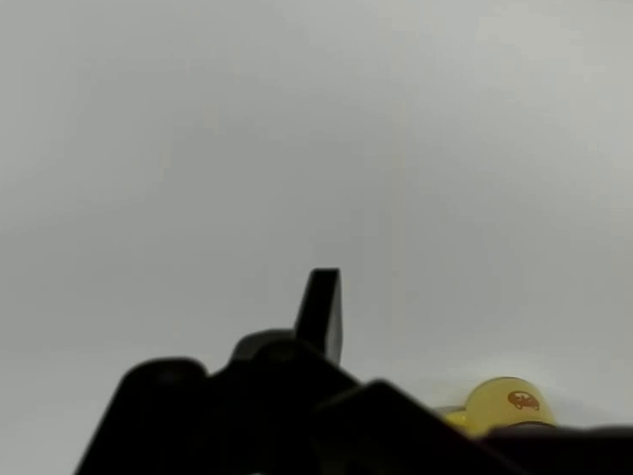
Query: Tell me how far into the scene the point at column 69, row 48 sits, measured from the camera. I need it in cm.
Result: Approx. 54.6 centimeters
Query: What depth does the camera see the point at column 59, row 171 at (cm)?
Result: Approx. 58.2 centimeters
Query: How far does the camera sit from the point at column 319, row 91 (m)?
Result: Approx. 0.544 meters
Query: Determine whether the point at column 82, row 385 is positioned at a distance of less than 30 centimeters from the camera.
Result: No
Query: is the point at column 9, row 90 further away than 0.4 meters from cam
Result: Yes
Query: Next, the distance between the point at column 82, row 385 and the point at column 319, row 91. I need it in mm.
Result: Approx. 371 millimeters
